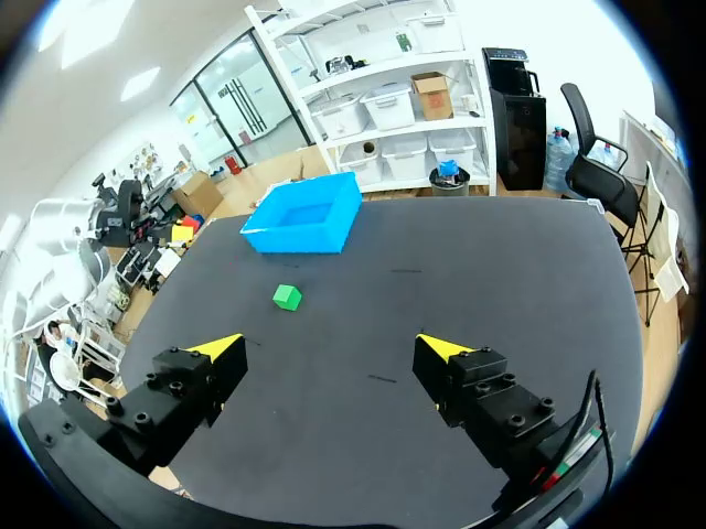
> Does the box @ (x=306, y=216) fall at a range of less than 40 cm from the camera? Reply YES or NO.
NO.
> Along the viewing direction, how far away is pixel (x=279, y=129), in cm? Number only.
342
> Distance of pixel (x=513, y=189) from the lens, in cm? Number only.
131
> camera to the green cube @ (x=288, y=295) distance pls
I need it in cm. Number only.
35
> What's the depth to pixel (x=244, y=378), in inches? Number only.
12
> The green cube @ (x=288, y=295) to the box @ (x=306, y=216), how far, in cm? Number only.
24
